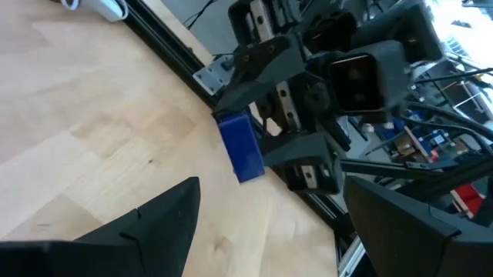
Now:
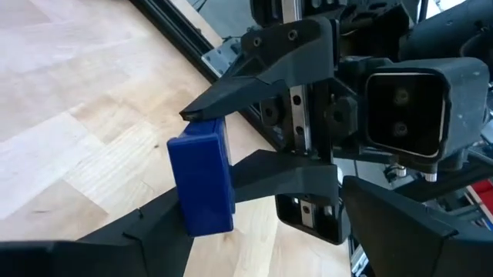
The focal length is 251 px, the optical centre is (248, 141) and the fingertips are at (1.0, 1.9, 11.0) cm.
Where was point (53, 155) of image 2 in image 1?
[54, 171]
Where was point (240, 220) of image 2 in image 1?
[230, 229]
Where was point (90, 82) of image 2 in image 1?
[88, 102]
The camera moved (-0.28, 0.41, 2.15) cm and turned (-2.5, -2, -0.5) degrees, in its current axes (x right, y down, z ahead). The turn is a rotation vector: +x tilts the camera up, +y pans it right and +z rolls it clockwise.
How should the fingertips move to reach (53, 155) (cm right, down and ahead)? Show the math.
Match in image 1: (54, 171)
Lens distortion: small
Without the rotation = (54, 171) rotated by (2.5, 2, 0.5) degrees = (68, 158)
Shift in x = 68 - 53 = 15 px
Pixels from centre = 68 - 248 = -180 px
Depth = (focal length * move right - pixels from centre * move ahead) / shift = (251 * (-0.28) - (-180) * 2.15) / 15 = (-70.28 - (-387)) / 15 = 316.72 / 15 = 21.1 cm
Right of the camera: about -16.7 cm
Down from the camera: about 1.2 cm
From the fingertips = (right, down, depth) - fingertips = (-16.7, 1.2, 21.1) - (1.0, 1.9, 11.0) = (-17.7, -0.7, 10.1) cm
Would closing now pinch that exact spot? no
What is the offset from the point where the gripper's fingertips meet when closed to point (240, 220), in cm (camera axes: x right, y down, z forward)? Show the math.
Match in image 1: (230, 229)
Lens distortion: small
Without the rotation = (230, 229) rotated by (2.5, 2, 0.5) degrees = (238, 217)
Shift in y = 217 - 220 = -3 px, too small to triangulate
Estimated depth: about 31.4 cm
Right of the camera = (x - centre x) * depth / focal length = (240 - 248) * 31.4 / 251 = -1.0 cm
Down from the camera = (y - centre y) * depth / focal length = (220 - 141) * 31.4 / 251 = 9.9 cm
From the fingertips = (right, down, depth) - fingertips = (-1.0, 9.9, 31.4) - (1.0, 1.9, 11.0) = (-2.0, 8.0, 20.4) cm
Would closing now pinch that exact spot? no
